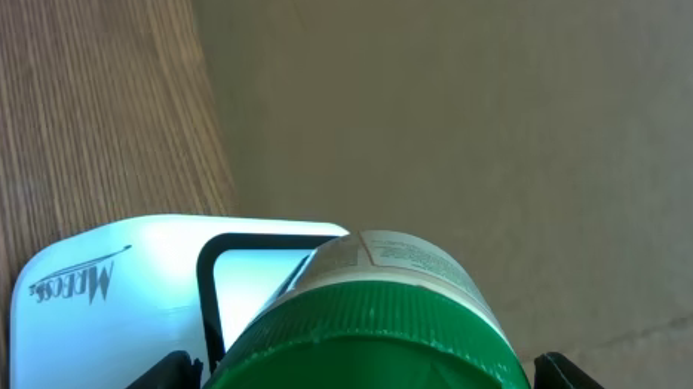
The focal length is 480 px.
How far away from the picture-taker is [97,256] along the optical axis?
0.532 feet

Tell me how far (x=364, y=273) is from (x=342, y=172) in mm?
219

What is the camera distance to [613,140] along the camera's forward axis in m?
0.230

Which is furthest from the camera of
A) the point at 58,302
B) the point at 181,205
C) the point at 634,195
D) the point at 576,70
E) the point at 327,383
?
the point at 181,205

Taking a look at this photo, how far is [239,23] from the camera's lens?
0.369m

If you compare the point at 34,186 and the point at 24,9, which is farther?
the point at 24,9

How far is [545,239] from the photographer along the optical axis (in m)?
0.237

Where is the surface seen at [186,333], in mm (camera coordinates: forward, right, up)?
(155, -50, -44)

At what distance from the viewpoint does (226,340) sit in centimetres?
16.0

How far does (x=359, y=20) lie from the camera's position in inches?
12.61

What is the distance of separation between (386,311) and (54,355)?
5.39 inches

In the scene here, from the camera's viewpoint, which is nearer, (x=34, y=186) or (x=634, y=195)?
(x=34, y=186)

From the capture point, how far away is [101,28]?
0.268 m

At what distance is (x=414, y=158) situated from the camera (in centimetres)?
28.1

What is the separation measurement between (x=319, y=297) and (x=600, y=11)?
0.798ft

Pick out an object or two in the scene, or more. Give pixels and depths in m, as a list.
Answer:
- scanner (85, 339): 0.157 m
- green-capped bottle (405, 259): 0.098 m

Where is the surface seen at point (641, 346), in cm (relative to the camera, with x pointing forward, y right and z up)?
(20.8, 13.4, -6.9)

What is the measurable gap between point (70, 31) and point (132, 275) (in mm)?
156
